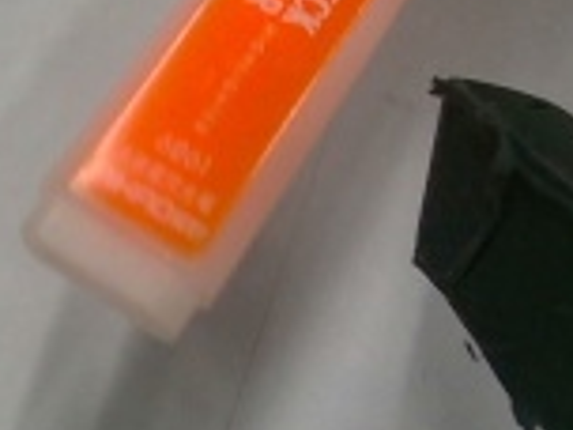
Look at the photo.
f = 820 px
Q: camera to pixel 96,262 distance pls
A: 10 centimeters.
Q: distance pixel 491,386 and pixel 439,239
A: 5 centimeters.
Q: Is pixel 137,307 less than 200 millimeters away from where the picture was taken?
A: Yes.
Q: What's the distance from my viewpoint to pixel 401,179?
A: 16 centimeters.
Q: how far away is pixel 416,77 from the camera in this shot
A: 17 centimeters.
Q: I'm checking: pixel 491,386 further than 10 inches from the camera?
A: No.
